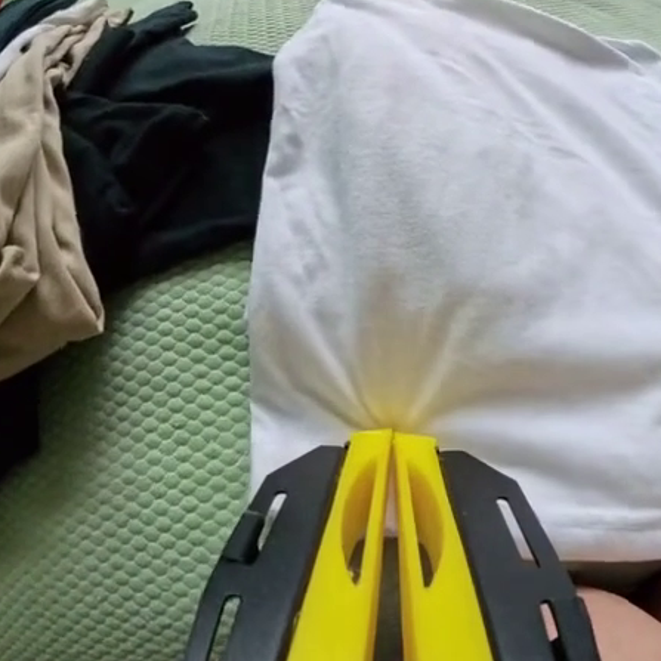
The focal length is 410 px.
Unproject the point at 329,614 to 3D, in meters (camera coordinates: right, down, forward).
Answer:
(-0.002, 0.050, 0.063)

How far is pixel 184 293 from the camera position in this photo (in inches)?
7.77

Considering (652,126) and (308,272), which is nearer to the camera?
(308,272)

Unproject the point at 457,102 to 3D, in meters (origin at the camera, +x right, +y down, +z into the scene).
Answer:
(0.060, -0.123, 0.201)

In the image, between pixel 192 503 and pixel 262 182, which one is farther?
pixel 262 182

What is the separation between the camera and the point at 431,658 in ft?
0.171

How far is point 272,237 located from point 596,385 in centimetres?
15.2

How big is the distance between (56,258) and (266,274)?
0.088 meters

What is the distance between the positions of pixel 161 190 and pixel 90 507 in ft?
0.508

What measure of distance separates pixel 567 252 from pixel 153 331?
192mm

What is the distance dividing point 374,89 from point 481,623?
22.5 cm

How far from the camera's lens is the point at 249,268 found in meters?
0.201

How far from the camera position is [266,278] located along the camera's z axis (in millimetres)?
184

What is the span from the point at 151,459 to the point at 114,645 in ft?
0.305

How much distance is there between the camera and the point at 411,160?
0.598 ft

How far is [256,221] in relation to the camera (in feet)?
0.669

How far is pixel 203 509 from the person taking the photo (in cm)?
15.9

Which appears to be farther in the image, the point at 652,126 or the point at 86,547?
the point at 652,126

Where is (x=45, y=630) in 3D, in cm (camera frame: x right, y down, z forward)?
(-15.0, 12.9, 14.1)

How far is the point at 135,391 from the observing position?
18.0cm

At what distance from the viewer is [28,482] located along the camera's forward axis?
166 millimetres

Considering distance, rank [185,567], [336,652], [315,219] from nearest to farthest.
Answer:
1. [336,652]
2. [185,567]
3. [315,219]

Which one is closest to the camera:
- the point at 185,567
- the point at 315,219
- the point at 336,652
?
the point at 336,652
